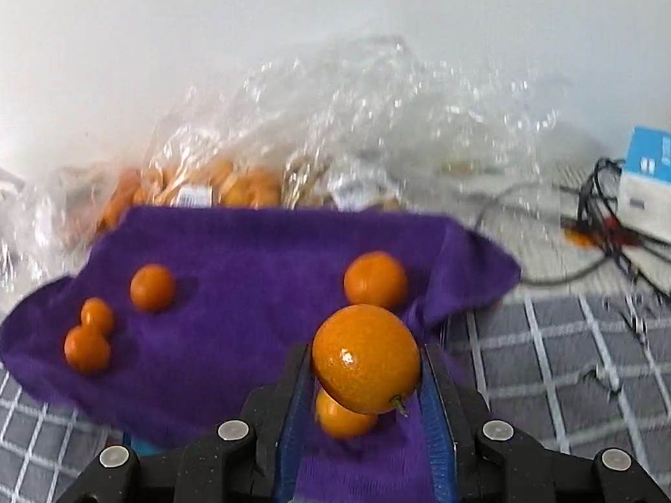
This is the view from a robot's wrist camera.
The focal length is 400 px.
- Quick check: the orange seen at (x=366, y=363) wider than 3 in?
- no
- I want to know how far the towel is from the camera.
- 12.6 in
